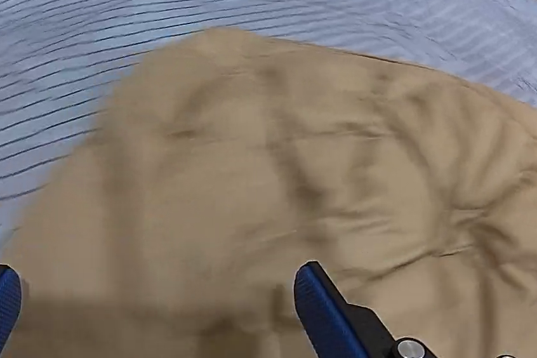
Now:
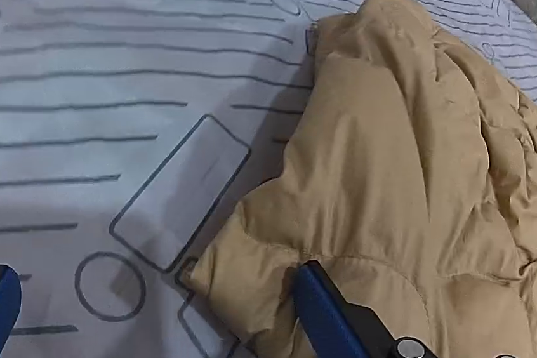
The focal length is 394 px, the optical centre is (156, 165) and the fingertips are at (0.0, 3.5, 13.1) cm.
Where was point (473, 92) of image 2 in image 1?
[267, 109]
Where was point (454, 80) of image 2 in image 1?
[235, 107]
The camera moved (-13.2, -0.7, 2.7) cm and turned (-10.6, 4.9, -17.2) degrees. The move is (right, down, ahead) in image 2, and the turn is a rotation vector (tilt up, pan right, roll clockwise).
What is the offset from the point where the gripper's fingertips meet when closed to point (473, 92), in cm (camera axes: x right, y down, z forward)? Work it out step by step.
Match in image 1: (267, 109)
Lens distortion: too large to triangulate
Depth by eye ≈ 17.0 cm
Right of the camera ≈ 18.4 cm
Down from the camera ≈ -4.2 cm
From the fingertips = (right, down, depth) - fingertips = (18.4, -4.2, 17.0) - (0.0, 3.5, 13.1) = (18.4, -7.7, 3.9) cm
Between the fingers? no
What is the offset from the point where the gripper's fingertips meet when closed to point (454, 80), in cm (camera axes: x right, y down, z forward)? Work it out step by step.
Match in image 1: (235, 107)
Lens distortion: too large to triangulate
Depth by eye ≈ 16.5 cm
Right of the camera ≈ 16.2 cm
Down from the camera ≈ -4.6 cm
From the fingertips = (right, down, depth) - fingertips = (16.2, -4.6, 16.5) - (0.0, 3.5, 13.1) = (16.2, -8.1, 3.4) cm
Between the fingers? no
